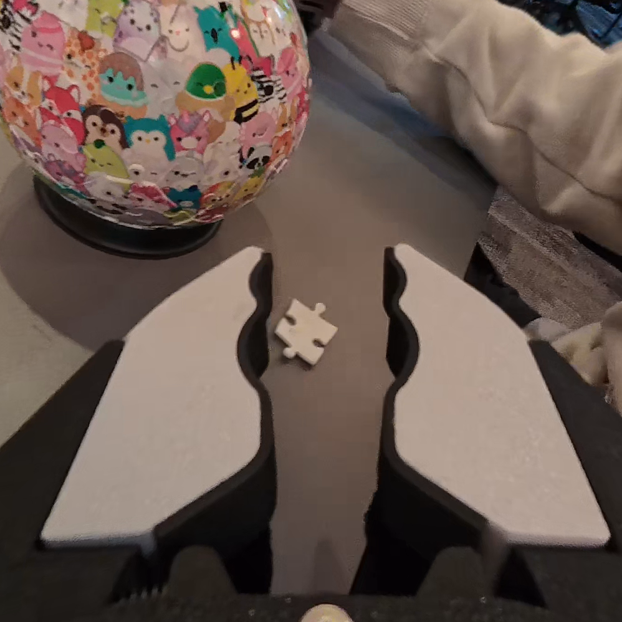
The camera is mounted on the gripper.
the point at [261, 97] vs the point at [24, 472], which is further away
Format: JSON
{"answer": "point at [261, 97]"}
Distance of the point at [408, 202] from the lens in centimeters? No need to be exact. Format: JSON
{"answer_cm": 36}
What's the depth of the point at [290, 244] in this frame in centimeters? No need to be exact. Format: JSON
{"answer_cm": 29}
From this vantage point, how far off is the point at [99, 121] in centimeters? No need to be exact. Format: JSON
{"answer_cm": 16}
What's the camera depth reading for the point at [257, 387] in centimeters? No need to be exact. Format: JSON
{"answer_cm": 8}
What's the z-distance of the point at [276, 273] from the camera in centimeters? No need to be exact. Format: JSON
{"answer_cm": 27}
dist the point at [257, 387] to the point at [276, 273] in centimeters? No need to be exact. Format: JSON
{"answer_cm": 19}
